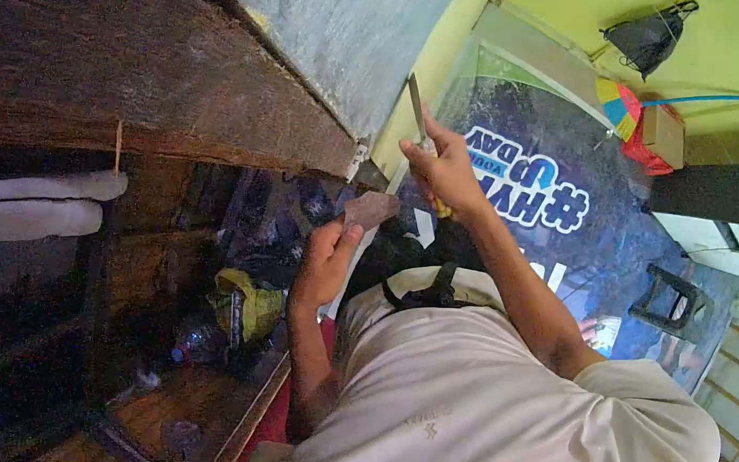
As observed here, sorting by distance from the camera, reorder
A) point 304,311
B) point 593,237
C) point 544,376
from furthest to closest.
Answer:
point 593,237, point 304,311, point 544,376

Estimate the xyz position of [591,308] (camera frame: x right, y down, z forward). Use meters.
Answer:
(1.314, 0.452, 1.561)

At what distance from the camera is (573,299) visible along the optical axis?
1.60 metres

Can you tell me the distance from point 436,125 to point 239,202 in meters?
1.28

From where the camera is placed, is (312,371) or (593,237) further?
(593,237)

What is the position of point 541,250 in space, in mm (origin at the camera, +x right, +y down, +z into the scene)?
(893, 98, 1518)

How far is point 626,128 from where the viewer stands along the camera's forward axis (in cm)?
136.5

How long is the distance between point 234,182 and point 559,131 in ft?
5.48

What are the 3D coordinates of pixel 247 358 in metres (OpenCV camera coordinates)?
(-0.544, 0.555, 1.284)

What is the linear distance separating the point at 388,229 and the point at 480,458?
4.339 ft

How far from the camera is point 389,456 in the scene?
19.0 cm

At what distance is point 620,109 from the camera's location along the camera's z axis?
1.35 metres

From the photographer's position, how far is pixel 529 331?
15.05 inches

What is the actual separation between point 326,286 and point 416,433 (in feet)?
0.68

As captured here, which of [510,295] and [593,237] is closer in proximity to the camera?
[510,295]

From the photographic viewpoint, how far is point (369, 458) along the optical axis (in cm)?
19.3

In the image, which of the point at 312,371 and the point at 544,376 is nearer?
the point at 544,376

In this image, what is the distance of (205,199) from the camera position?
4.554 ft

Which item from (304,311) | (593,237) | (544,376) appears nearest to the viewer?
(544,376)

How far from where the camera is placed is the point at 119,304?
123.6 centimetres

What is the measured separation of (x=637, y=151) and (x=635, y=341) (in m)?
1.26

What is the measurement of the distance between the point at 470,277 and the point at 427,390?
28.9cm

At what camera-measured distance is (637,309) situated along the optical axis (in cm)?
151.9
